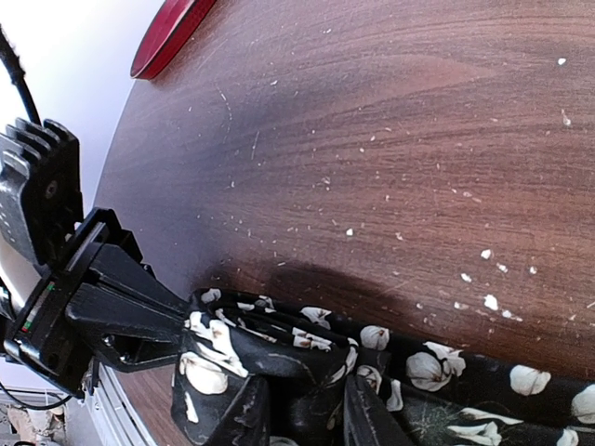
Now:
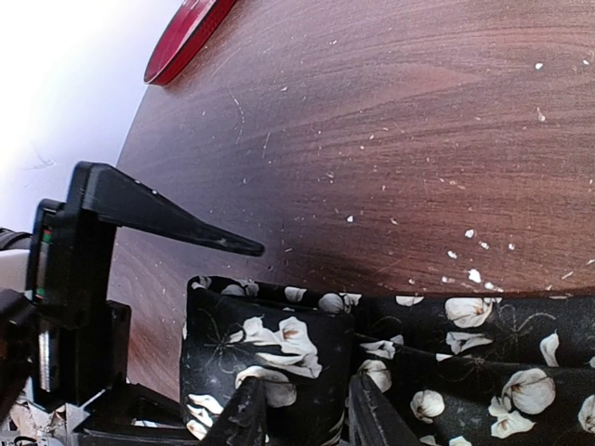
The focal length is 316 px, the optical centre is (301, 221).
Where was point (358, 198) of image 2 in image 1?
[358, 208]
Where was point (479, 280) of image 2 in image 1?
[496, 307]
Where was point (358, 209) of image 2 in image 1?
[358, 221]
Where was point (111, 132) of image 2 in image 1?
[98, 129]
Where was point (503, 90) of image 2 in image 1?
[522, 88]
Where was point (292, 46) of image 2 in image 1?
[282, 36]
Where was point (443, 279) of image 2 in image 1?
[456, 305]
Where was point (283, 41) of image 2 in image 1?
[272, 30]
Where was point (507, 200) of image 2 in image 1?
[528, 216]
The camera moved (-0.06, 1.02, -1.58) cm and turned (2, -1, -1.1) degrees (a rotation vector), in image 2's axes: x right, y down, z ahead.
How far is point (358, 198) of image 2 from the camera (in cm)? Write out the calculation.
Same point in image 1: (358, 208)
Lens distortion: small
Corrected for the turn = (358, 208) rotated by (-2, 1, 1.1) degrees = (364, 220)
Shift in y = 220 - 198 = 22 px
Pixels from centre = 220 - 221 = -1 px
Depth = (focal length × move down - pixels from centre × move ahead) / shift = (316 × 1.02 - (-1) × (-1.58)) / 22 = (322.32 - 1.58) / 22 = 320.74 / 22 = 14.6 cm
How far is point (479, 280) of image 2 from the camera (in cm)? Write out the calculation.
Same point in image 1: (496, 307)
Lens distortion: too large to triangulate
Depth by eye ≈ 9.6 cm
